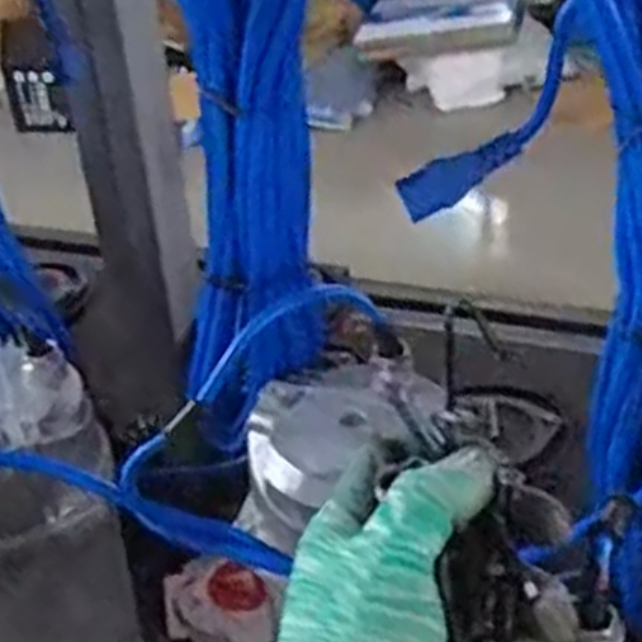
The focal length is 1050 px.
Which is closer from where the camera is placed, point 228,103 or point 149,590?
point 228,103

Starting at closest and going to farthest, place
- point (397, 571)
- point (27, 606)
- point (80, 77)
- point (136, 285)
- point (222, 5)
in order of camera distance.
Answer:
point (397, 571)
point (222, 5)
point (27, 606)
point (80, 77)
point (136, 285)

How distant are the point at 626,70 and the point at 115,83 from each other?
0.562 meters

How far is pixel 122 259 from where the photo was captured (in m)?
1.015

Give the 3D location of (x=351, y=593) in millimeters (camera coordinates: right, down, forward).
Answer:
(10, 88, 345)

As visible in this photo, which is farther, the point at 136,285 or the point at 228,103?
the point at 136,285

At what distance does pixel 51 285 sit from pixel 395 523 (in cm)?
78.8

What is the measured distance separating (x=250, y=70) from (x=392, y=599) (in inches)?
10.29

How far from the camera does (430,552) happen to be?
35.9 cm

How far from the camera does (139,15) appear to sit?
0.854 meters

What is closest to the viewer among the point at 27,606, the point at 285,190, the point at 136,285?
the point at 285,190

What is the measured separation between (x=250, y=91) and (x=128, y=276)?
1.841 ft

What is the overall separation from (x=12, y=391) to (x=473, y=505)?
32.7cm

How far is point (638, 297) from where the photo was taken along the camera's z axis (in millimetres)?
474

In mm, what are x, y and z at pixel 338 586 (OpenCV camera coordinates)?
(6, 87, 349)

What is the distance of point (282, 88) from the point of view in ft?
1.679

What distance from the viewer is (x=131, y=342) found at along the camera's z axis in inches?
42.37

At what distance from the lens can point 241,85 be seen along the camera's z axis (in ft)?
1.621

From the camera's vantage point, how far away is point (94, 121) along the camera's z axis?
89.2cm

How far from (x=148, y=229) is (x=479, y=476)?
0.677m

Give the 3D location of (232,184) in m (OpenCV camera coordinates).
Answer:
(-0.046, -0.070, 0.536)

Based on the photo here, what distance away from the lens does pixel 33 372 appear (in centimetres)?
61.4

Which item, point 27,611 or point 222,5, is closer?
point 222,5
